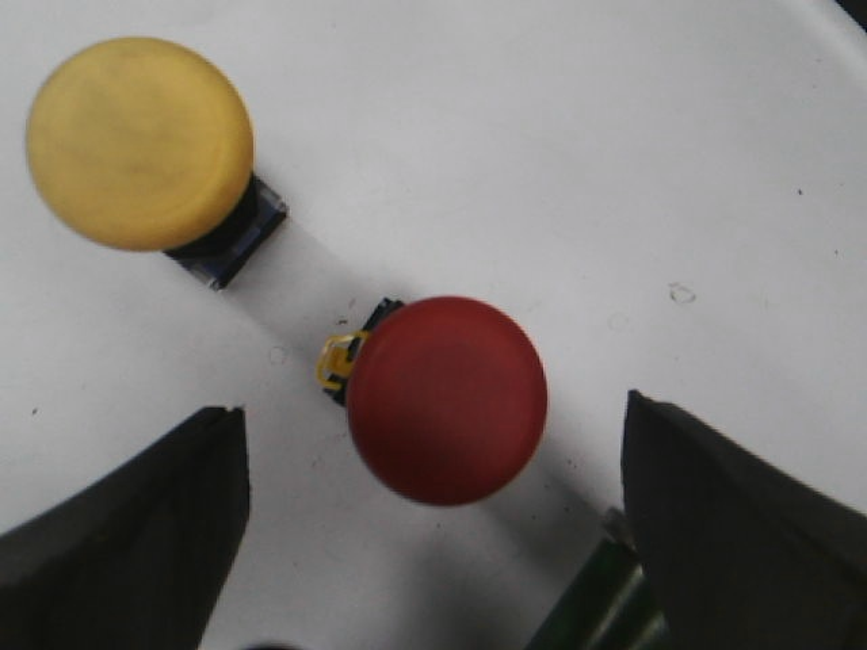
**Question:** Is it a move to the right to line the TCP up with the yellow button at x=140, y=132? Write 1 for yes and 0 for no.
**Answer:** 0

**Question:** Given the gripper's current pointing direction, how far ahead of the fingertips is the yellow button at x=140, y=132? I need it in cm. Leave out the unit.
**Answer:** 2.2

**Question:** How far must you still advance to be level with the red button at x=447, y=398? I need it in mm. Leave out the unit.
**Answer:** 11

